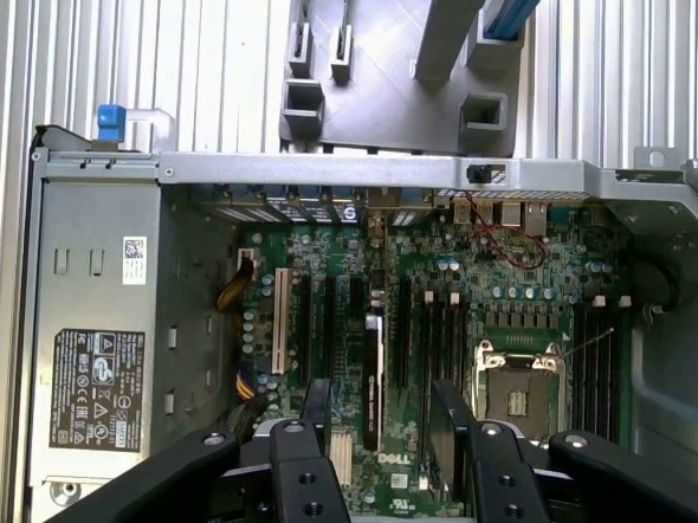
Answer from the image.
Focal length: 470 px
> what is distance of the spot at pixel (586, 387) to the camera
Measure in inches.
14.8 in.
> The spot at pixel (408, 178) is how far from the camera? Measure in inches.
9.5 in.
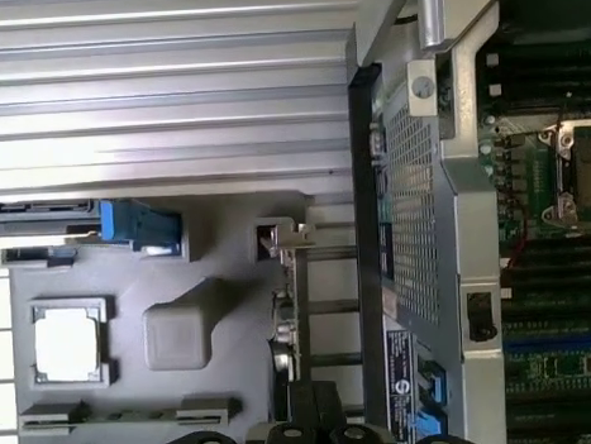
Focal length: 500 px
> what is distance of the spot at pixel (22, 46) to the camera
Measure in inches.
14.3 in.
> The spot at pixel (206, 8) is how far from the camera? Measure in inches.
14.5 in.
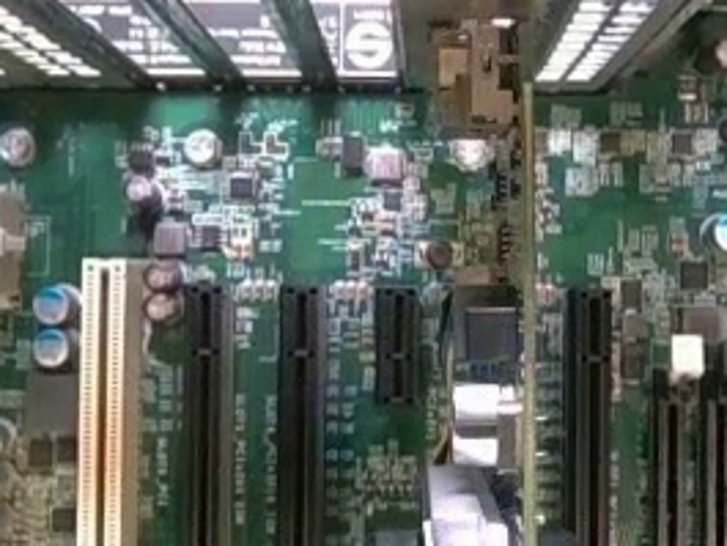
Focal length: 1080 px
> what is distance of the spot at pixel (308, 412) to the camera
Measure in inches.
9.0 in.
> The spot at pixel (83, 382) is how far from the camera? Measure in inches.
8.8 in.
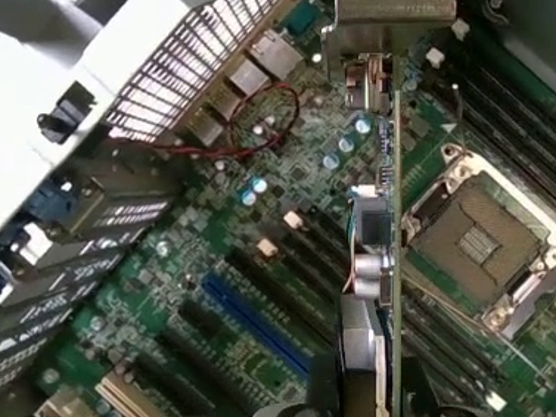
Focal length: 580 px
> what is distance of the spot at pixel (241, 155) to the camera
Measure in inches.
12.3 in.
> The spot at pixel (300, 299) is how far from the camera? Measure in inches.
12.8 in.
